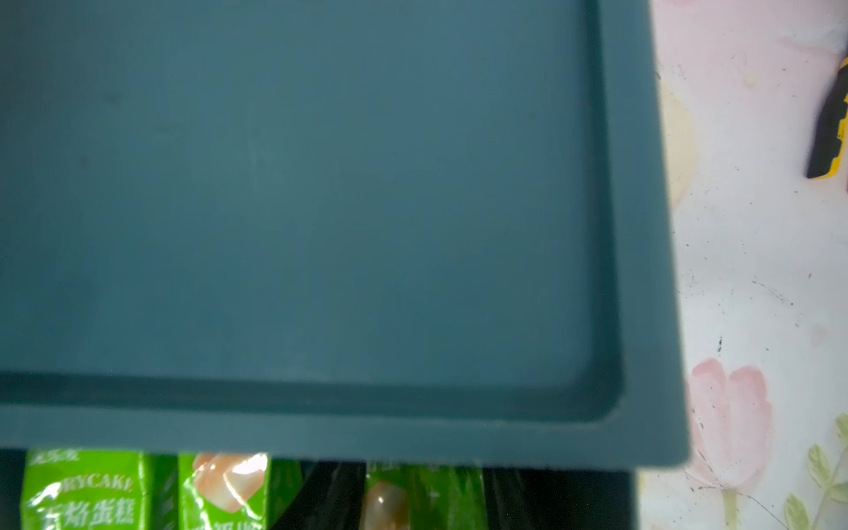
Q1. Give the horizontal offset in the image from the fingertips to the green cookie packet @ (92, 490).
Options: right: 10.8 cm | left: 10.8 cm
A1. left: 10.8 cm

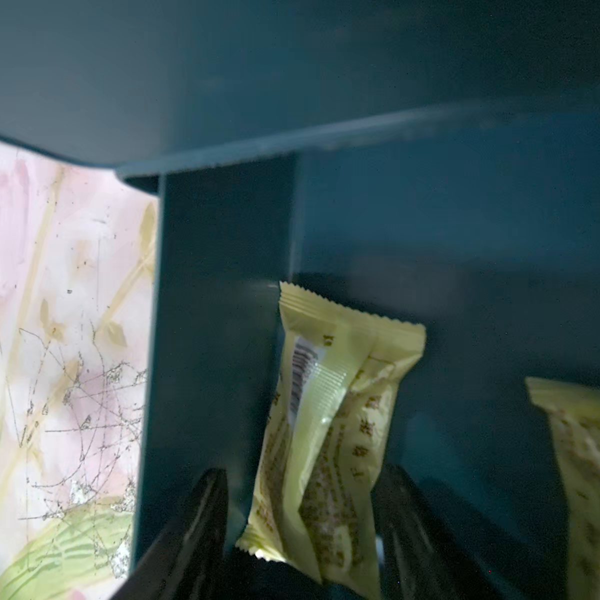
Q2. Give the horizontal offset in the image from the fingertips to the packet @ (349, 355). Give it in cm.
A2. right: 1.4 cm

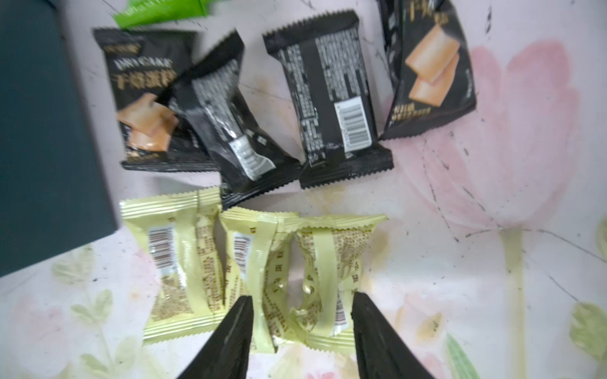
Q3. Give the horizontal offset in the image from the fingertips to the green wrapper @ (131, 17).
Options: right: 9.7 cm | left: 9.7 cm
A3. left: 9.7 cm

